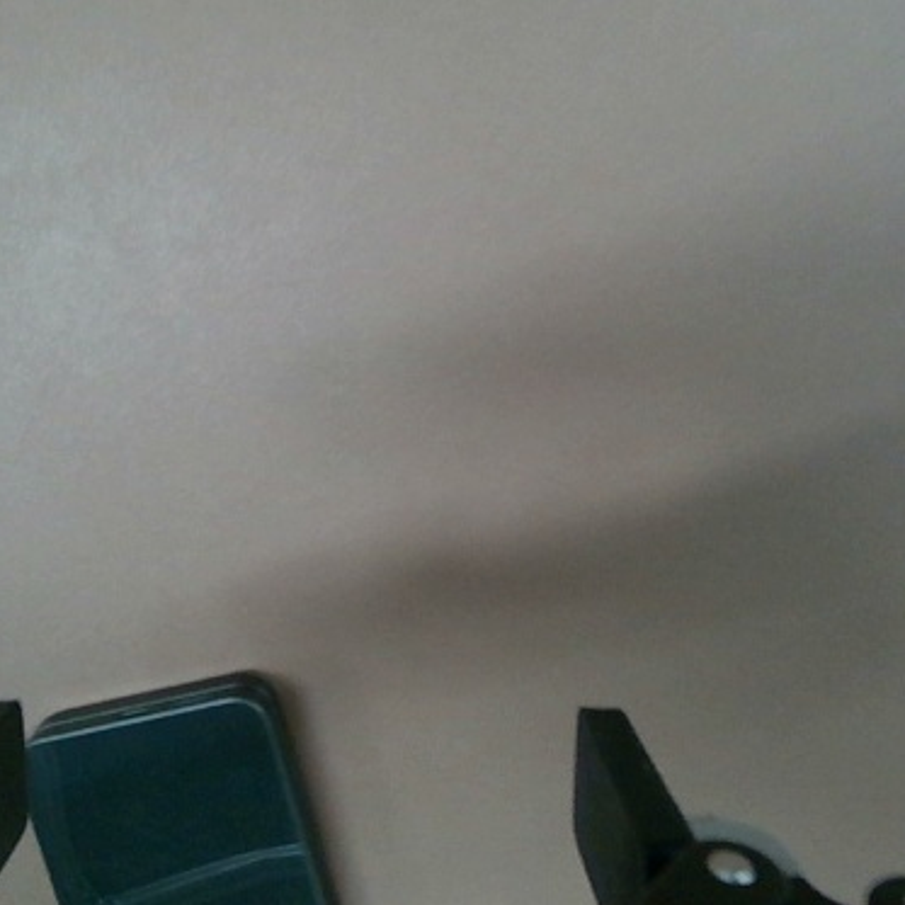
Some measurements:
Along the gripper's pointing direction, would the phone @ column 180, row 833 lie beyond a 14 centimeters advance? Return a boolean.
False
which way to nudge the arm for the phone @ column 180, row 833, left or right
left
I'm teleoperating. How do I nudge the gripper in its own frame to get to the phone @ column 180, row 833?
3.9 centimeters left, 6.9 centimeters down, 8.0 centimeters forward
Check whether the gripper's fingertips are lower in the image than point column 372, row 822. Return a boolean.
False
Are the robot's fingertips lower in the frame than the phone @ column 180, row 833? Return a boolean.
False
